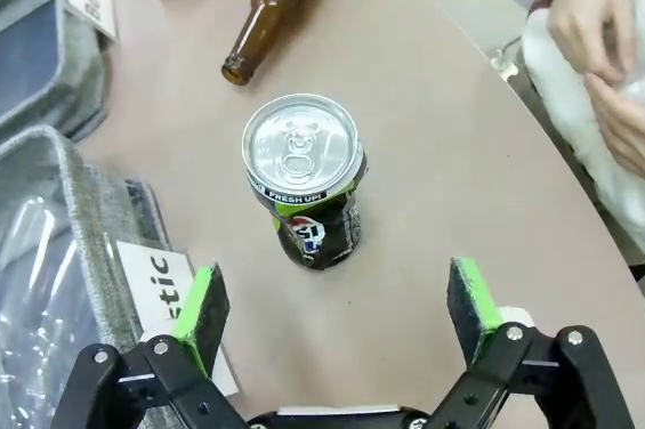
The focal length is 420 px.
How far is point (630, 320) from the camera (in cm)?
25.2
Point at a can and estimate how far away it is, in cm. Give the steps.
Location: (305, 160)
Endpoints: (258, 199), (367, 160)
Apparent size = √((367 − 258)² + (199 − 160)²) = 116 px
Physical size ≈ 5.3 cm
Distance = focal length × physical size / apparent size = 420 × 5.3 / 116 = 19.2 cm
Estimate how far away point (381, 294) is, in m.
0.278
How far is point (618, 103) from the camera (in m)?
0.240
